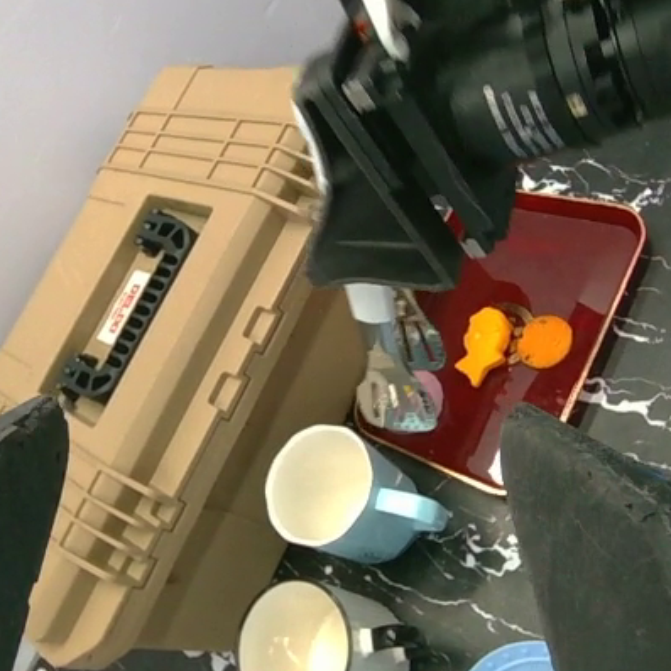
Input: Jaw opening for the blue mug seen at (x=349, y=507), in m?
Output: 0.074 metres
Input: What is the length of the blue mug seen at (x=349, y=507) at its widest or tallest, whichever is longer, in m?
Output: 0.113 metres
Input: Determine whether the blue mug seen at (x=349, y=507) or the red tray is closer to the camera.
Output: The blue mug
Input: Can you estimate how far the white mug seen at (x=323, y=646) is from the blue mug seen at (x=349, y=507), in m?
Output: 0.087 metres
